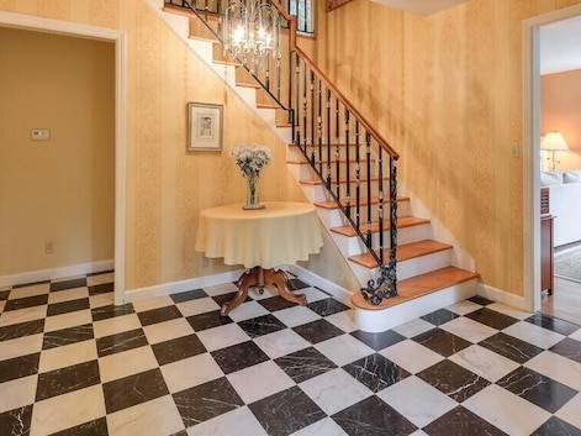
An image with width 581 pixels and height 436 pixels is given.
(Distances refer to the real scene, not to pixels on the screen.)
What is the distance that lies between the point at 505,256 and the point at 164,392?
2.69m

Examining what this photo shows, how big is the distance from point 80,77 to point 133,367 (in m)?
3.08

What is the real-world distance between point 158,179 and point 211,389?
1941 millimetres

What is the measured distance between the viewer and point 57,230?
405 centimetres

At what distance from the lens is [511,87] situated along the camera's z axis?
288 centimetres

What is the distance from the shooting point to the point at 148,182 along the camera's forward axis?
3333 mm

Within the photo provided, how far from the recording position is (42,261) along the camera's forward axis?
4004 mm

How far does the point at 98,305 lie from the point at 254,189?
162 cm

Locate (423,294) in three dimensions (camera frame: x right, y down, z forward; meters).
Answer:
(1.03, 0.59, 2.91)

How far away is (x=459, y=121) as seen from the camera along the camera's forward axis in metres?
3.31

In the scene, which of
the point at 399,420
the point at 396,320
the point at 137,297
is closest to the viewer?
the point at 399,420

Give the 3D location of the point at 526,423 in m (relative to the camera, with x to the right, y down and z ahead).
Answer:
(1.08, 0.94, 1.69)

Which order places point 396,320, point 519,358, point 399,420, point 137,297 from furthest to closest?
point 137,297 > point 396,320 > point 519,358 > point 399,420

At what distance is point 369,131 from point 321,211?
888 millimetres

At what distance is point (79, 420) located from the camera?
183 centimetres

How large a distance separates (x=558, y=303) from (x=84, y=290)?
164 inches

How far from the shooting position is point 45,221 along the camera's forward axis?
3984mm

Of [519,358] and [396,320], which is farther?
[396,320]

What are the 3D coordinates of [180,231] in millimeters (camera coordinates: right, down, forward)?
(-984, 123, 3537)

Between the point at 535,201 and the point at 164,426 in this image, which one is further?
the point at 535,201

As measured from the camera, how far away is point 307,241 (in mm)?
3030

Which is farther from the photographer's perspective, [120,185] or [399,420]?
[120,185]

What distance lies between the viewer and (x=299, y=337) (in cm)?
263
